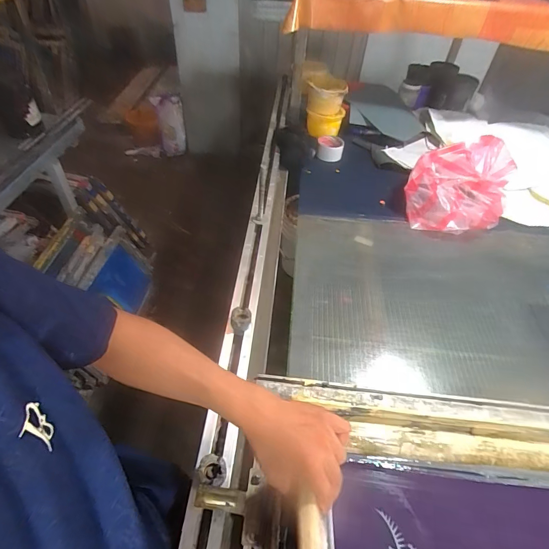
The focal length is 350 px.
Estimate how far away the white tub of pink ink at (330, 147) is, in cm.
115.9
